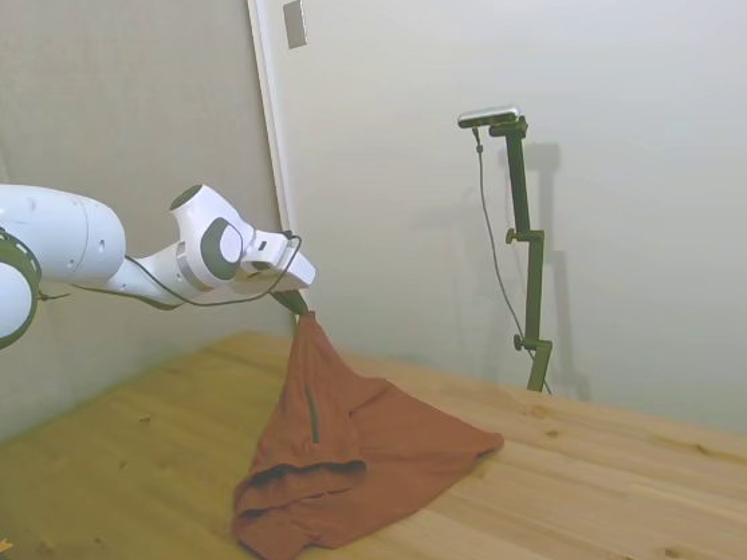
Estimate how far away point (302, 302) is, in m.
1.056
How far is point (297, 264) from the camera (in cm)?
93.1
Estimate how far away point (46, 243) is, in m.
0.567
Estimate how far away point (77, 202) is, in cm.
60.9
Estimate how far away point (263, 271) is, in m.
0.940
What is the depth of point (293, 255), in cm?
93.1
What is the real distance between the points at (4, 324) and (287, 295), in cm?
59.3
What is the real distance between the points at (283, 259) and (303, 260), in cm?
4.0
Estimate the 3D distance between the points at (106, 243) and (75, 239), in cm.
4.1
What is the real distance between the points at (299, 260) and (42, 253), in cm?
45.1
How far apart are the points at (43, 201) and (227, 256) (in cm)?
30.2
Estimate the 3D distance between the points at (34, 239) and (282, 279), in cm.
46.9
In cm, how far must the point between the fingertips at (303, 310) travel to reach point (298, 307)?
3.0
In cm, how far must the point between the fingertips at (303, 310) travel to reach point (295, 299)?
4.9
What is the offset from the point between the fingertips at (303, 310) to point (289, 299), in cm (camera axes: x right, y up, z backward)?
-2.7, 2.4, 4.2
